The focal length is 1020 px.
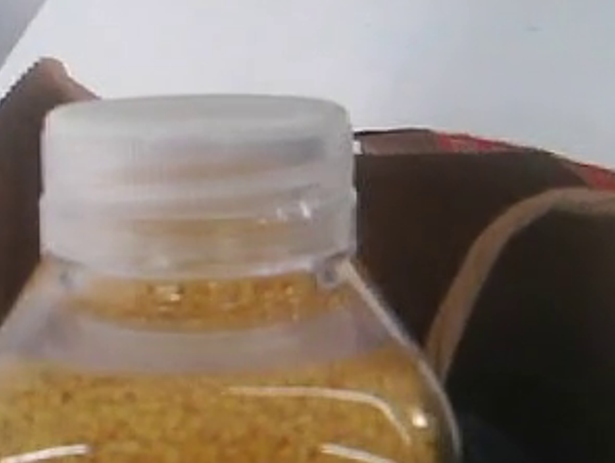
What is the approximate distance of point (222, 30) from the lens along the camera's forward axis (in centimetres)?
73.8

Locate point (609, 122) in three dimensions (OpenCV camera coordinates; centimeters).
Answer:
(16.6, -6.1, 59.7)

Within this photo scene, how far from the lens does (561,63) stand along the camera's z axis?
24.93 inches

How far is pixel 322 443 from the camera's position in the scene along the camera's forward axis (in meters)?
0.090

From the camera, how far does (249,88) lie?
0.691 metres

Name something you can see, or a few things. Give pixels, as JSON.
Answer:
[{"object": "bag", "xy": [561, 403]}]

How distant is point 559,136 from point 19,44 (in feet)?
1.392

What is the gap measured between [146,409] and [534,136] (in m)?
0.535

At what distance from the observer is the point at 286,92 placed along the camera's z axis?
678 mm

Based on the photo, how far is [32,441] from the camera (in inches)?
3.51

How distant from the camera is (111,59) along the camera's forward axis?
2.458 ft

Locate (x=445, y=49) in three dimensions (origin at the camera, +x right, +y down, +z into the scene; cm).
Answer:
(8.6, -11.6, 66.6)

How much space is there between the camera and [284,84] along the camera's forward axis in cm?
68.5
